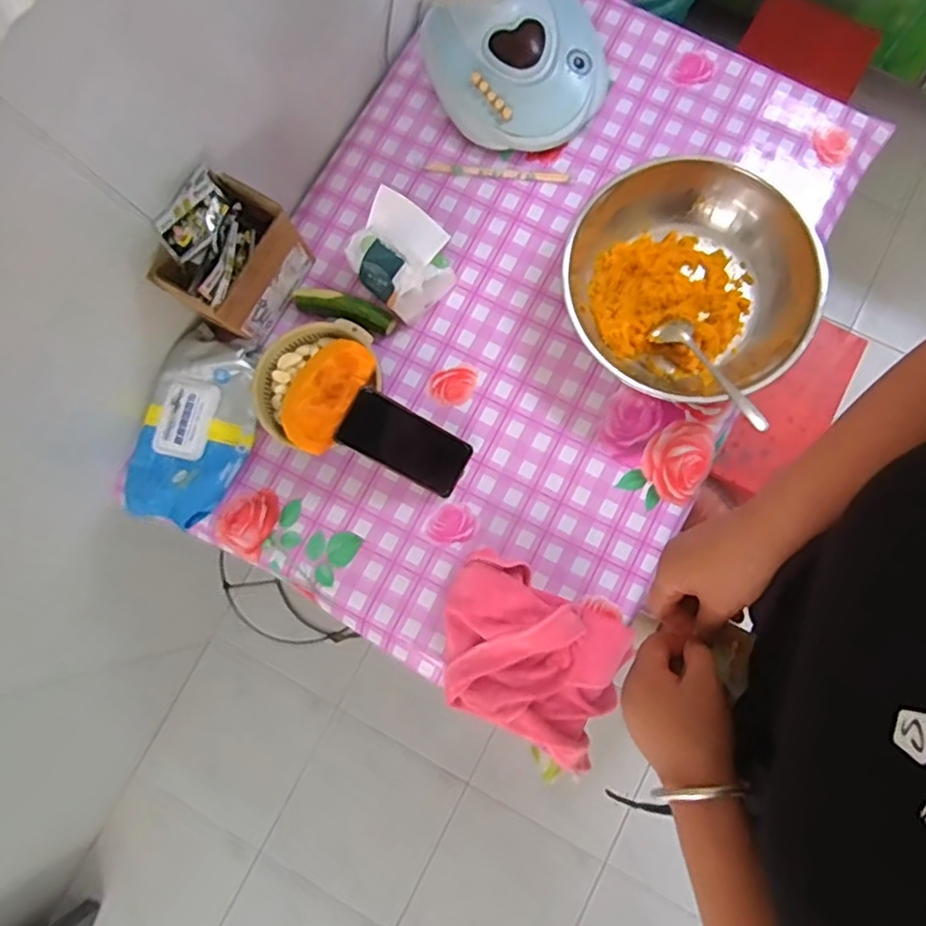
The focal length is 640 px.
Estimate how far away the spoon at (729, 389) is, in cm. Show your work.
Edge pixels: (654, 328), (769, 424)
Real size parallel to the image plane ≈ 18.0 cm
Size in pixels = √((769 − 654)² + (424 − 328)²) = 150 px
Distance = focal length × real size / size in pixels = 640 × 18.0 / 150 = 76.8 cm
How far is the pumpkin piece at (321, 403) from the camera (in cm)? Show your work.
Edge pixels: (359, 342), (291, 444)
Real size parallel to the image plane ≈ 14.4 cm
Size in pixels = √((359 − 291)² + (444 − 342)²) = 123 px
Distance = focal length × real size / size in pixels = 640 × 14.4 / 123 = 74.9 cm
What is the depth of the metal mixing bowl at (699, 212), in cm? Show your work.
Edge pixels: (561, 279), (827, 279)
Real size parallel to the image plane ≈ 33.5 cm
Size in pixels = 827 − 561 = 266 px
Distance = focal length × real size / size in pixels = 640 × 33.5 / 266 = 80.6 cm
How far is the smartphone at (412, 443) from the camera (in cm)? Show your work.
Edge pixels: (347, 411), (461, 476)
Real size parallel to the image plane ≈ 15.9 cm
Size in pixels = √((461 − 347)² + (476 − 411)²) = 131 px
Distance = focal length × real size / size in pixels = 640 × 15.9 / 131 = 77.7 cm
